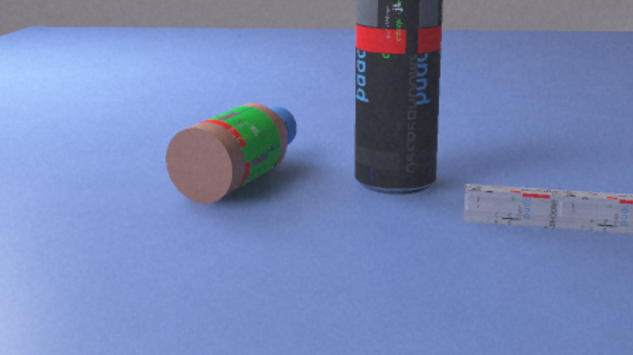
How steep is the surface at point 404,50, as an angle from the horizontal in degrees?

90°

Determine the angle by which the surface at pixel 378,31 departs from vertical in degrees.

0°

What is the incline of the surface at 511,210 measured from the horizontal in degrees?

90°

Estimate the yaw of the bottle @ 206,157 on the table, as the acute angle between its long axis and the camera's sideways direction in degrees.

65°

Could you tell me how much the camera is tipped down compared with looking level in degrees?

18°

